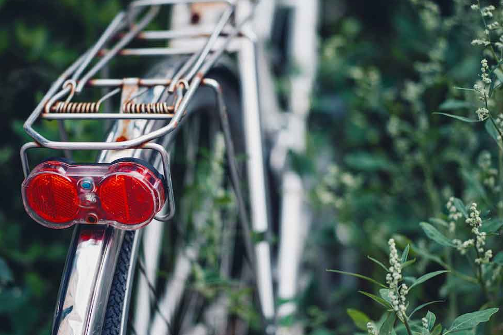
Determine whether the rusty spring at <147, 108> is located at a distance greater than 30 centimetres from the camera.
Yes
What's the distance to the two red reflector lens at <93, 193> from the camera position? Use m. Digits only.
0.624
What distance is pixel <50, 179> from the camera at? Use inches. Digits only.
24.4
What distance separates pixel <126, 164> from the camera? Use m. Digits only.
0.620
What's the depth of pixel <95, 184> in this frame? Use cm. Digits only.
62.2
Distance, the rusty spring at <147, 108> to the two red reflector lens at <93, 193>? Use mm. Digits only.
83
